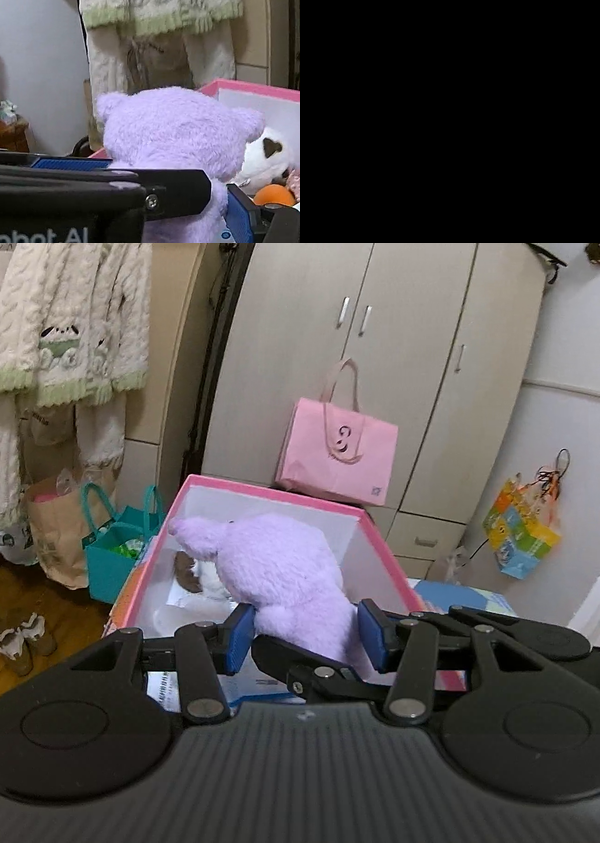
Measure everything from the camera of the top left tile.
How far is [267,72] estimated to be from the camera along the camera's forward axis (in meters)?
1.178

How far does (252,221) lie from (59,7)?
1.478 m

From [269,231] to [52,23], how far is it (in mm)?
1484

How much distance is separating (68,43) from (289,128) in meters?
1.318

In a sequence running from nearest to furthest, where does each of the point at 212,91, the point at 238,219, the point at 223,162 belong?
the point at 238,219
the point at 223,162
the point at 212,91

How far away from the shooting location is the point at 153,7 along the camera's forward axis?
0.903m

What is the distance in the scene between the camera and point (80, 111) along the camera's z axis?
5.312ft

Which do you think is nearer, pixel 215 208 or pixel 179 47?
pixel 215 208

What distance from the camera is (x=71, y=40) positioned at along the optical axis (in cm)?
149.3

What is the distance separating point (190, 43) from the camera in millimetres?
1198

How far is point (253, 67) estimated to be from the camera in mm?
1218

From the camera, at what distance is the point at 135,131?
0.536 feet

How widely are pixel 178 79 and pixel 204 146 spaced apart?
128.2 centimetres

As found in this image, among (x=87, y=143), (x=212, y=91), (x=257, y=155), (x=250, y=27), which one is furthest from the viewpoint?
(x=87, y=143)

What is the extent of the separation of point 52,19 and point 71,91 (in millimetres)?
366

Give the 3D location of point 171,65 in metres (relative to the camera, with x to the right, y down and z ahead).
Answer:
(0.094, -0.245, 1.414)

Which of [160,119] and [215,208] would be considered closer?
[215,208]

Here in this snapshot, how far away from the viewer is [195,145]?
0.156 meters

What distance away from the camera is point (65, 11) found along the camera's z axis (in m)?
1.428

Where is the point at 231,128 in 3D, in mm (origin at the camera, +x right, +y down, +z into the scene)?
(43, 4, 170)

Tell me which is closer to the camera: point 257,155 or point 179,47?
point 257,155

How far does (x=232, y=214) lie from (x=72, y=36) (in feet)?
4.858

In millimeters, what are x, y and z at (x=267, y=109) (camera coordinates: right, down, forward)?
(133, -13, 354)
